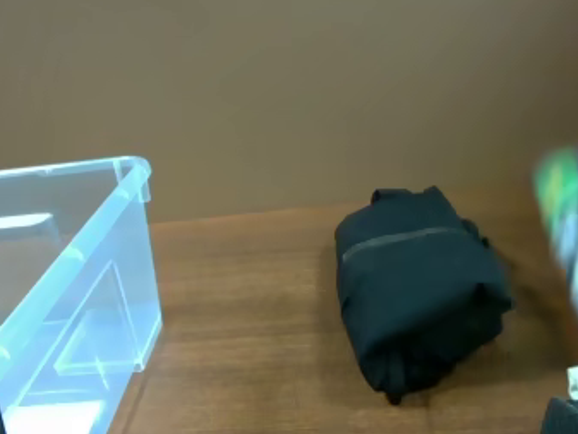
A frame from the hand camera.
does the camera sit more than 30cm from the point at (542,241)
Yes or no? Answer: Yes
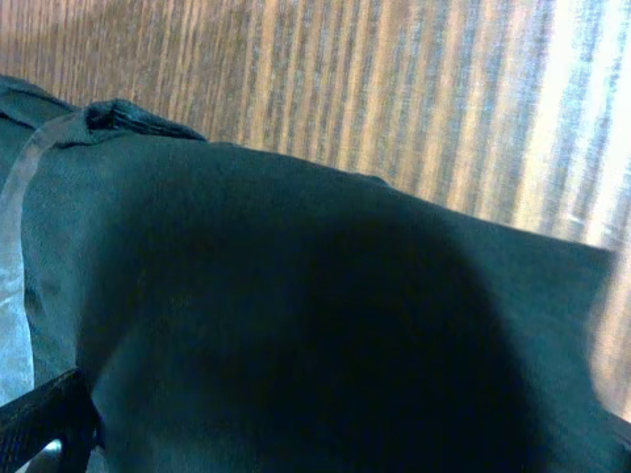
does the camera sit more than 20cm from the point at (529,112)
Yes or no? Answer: No
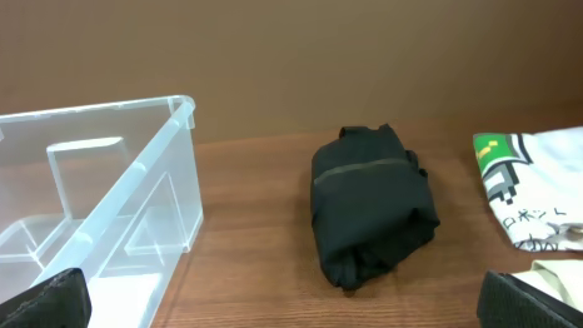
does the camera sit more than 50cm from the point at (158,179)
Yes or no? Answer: No
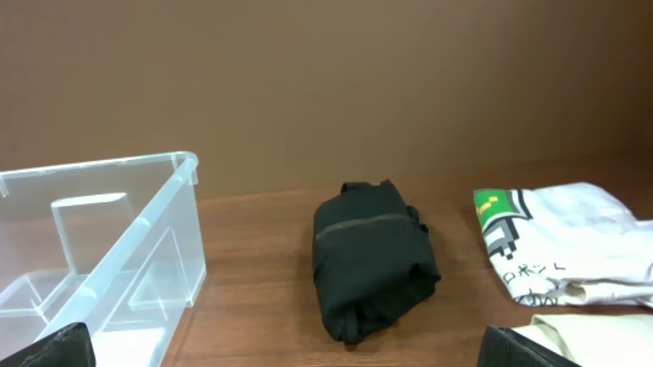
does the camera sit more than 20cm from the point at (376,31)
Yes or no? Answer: Yes
